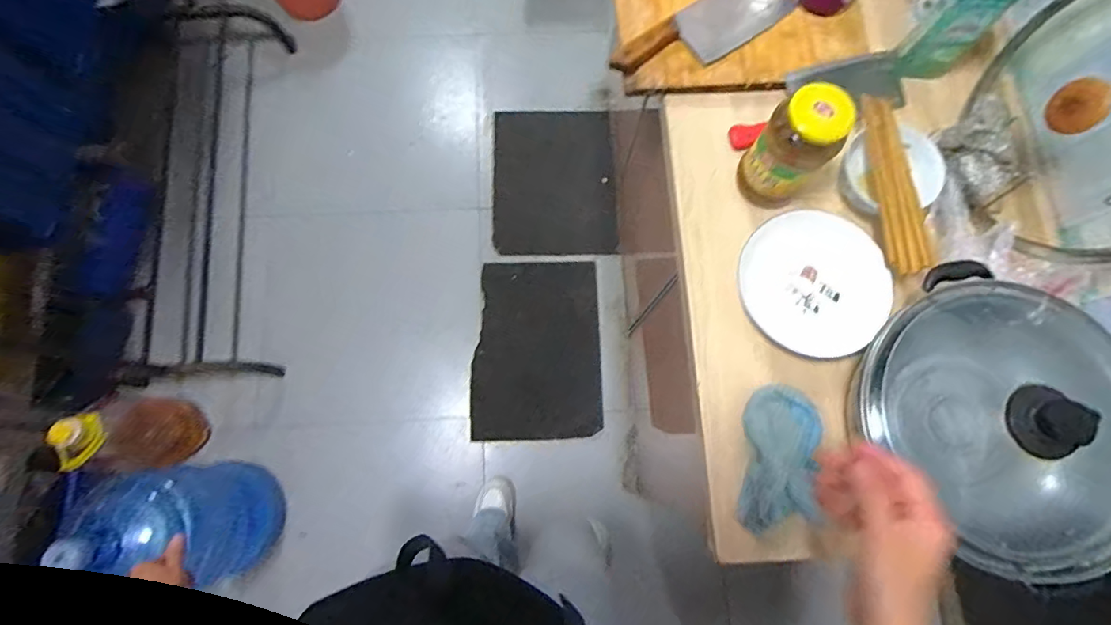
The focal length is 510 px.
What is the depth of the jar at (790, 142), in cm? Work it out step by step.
Opposite edges: (743, 192), (845, 90)
Physical size ≈ 17.9 cm
Size in pixels = sqrt((845 - 743)^2 + (192 - 90)^2) = 144 px
Depth = focal length * physical size / size in pixels = 510 * 17.9 / 144 = 63.4 cm
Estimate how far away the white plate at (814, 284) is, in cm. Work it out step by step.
Opposite edges: (737, 282), (893, 282)
Physical size ≈ 20.4 cm
Size in pixels = 893 - 737 = 156 px
Depth = focal length * physical size / size in pixels = 510 * 20.4 / 156 = 66.7 cm
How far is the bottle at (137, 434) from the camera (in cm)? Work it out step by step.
Opposite edges: (45, 445), (210, 424)
Physical size ≈ 37.4 cm
Size in pixels = sqrt((210 - 45)^2 + (445 - 424)^2) = 166 px
Depth = focal length * physical size / size in pixels = 510 * 37.4 / 166 = 114.9 cm
